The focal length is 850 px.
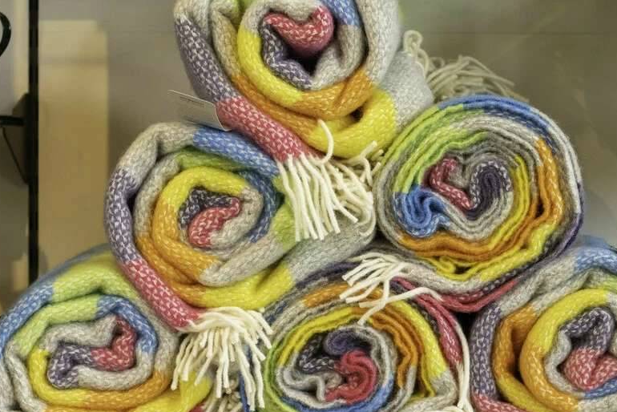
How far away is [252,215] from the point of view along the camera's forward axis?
0.89 m

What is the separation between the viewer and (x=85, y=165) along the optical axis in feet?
3.88

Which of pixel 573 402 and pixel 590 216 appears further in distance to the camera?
pixel 590 216

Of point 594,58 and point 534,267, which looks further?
point 594,58

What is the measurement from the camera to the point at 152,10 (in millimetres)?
1170

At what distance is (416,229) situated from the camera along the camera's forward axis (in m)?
0.88

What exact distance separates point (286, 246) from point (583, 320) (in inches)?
12.4

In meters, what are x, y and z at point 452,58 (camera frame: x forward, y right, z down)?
(1.16, 0.20, -0.20)

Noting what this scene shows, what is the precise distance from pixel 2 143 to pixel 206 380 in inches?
20.1

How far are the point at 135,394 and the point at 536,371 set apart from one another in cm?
41

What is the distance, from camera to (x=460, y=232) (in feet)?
2.92

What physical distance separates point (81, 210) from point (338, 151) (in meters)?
0.47

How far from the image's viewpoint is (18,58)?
1.17 meters

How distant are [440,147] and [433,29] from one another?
0.32 m

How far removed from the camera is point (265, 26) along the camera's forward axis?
86cm

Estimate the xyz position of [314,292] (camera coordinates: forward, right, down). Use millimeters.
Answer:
(903, 6, 91)

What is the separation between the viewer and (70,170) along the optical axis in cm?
118

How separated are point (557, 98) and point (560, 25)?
102 millimetres

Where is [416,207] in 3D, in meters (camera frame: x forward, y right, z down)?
(0.89, 0.11, 0.00)

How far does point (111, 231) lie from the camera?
0.88 metres

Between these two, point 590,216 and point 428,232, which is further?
point 590,216
